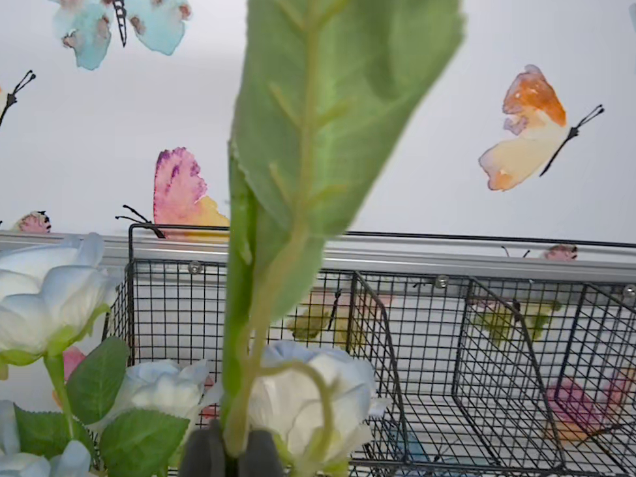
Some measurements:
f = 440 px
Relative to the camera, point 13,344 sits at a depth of 18.3 centimetres.
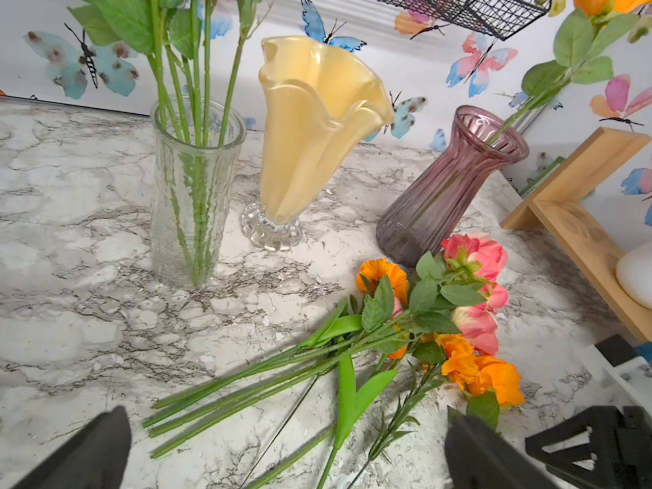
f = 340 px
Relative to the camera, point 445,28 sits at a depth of 65.1 centimetres.
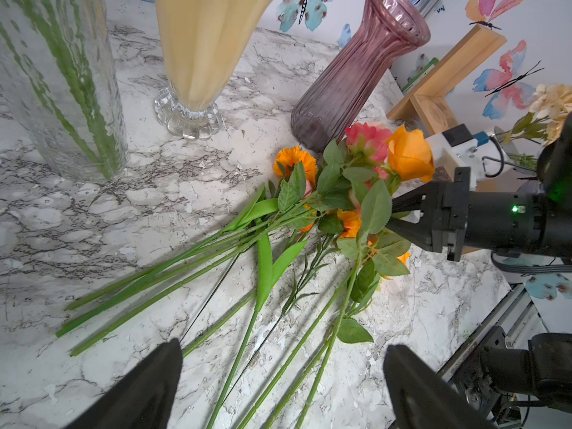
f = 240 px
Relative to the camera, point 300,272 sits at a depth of 35.0 centimetres.
